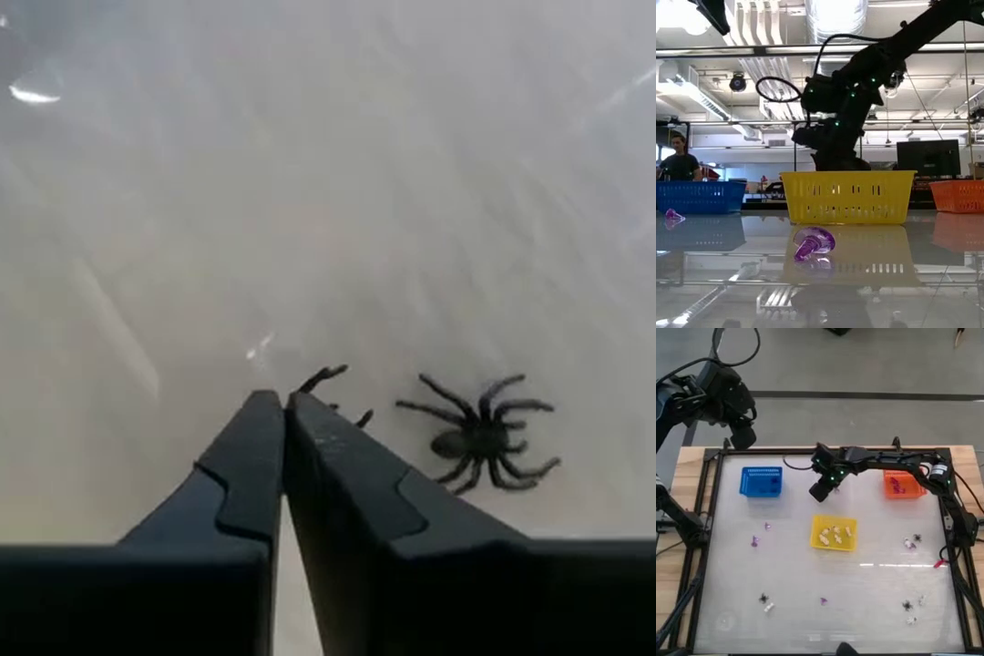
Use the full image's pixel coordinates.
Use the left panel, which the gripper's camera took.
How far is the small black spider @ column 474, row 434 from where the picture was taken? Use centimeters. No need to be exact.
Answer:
Estimated at 14 cm.
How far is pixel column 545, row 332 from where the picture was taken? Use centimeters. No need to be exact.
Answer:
Estimated at 14 cm.
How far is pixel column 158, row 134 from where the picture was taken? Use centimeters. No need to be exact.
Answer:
Estimated at 14 cm.
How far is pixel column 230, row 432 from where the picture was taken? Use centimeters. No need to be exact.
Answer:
Estimated at 9 cm.
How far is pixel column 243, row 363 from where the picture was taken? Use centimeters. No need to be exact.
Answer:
Estimated at 14 cm.
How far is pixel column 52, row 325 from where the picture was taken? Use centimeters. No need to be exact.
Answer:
Estimated at 14 cm.
